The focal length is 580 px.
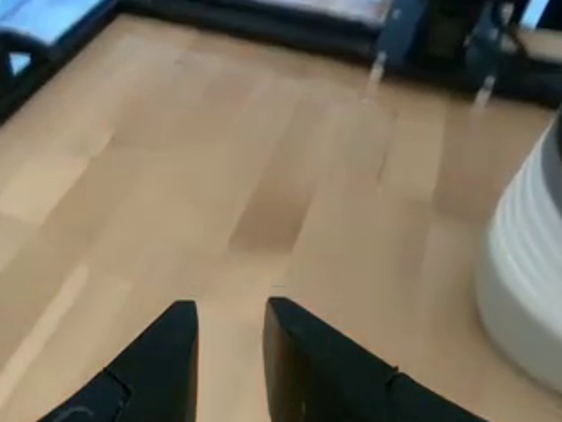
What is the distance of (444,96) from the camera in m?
0.63

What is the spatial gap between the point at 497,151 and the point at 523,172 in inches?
8.10

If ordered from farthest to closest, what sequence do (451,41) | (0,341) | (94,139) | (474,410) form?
(451,41), (94,139), (474,410), (0,341)

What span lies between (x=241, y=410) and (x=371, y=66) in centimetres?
43.1

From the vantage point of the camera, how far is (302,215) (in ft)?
1.54

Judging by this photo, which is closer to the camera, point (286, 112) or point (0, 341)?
point (0, 341)

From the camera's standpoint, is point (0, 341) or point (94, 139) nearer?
point (0, 341)

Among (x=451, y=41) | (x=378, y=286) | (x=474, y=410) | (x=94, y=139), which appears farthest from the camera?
(x=451, y=41)

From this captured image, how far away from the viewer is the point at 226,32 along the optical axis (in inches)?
26.33

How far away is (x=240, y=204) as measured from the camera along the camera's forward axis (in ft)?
1.53

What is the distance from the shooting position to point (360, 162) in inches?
20.94

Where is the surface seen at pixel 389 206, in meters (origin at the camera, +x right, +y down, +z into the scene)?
(0.086, -0.003, 0.495)

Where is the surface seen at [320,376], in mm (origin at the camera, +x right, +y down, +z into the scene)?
(5, 21, 74)

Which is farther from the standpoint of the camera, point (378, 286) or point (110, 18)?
point (110, 18)

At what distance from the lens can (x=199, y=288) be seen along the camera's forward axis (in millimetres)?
400

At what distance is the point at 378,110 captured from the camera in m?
0.59

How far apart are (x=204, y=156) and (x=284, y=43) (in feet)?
0.72

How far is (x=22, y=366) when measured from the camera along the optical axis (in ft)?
1.09

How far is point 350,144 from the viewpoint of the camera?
21.64 inches

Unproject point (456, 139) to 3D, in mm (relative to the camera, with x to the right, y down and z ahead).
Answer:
(161, -67, 579)

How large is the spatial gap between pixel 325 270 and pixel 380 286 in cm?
4.0

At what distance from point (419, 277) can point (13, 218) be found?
30.9 centimetres

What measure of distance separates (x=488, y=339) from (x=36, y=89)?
449 mm
